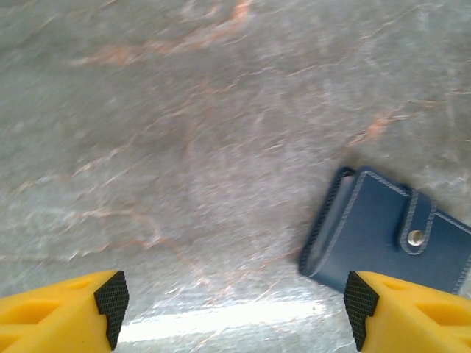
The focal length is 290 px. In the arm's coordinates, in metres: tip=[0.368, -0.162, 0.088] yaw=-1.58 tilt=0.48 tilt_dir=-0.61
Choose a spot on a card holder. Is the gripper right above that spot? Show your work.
Card holder: at (368, 235)
Going straight down, the gripper lands at: (199, 229)
Offset right in the picture: about 0.099 m
Offset up in the picture: about -0.007 m
Picture right, in the arm's axes = (cos(yaw), sin(yaw)) = (cos(-1.58), sin(-1.58)) = (-0.009, -1.000)
Picture up, in the arm's axes = (-sin(yaw), cos(yaw)) = (1.000, -0.009)
Move = offset right * picture right + offset up * picture up = 0.099 * (-0.009, -1.000) + (-0.007) * (1.000, -0.009) = (-0.008, -0.099) m
Goal = tip + move = (0.368, -0.162) + (-0.008, -0.099) = (0.360, -0.261) m
Length of the move = sqrt((-0.008)^2 + (-0.099)^2) = 0.099 m
Lined up (within 0.02 m)? 0.099 >= 0.02, so no
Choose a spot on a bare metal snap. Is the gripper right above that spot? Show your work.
Bare metal snap: at (416, 237)
Going straight down, the gripper lands at: (199, 229)
Offset right in the picture: about 0.130 m
Offset up in the picture: about -0.010 m
Picture right, in the arm's axes = (cos(yaw), sin(yaw)) = (cos(-1.58), sin(-1.58)) = (-0.009, -1.000)
Picture up, in the arm's axes = (-sin(yaw), cos(yaw)) = (1.000, -0.009)
Move = offset right * picture right + offset up * picture up = 0.130 * (-0.009, -1.000) + (-0.010) * (1.000, -0.009) = (-0.011, -0.130) m
Goal = tip + move = (0.368, -0.162) + (-0.011, -0.130) = (0.357, -0.292) m
Length of the move = sqrt((-0.011)^2 + (-0.130)^2) = 0.130 m
Lined up (within 0.02 m)? 0.130 >= 0.02, so no
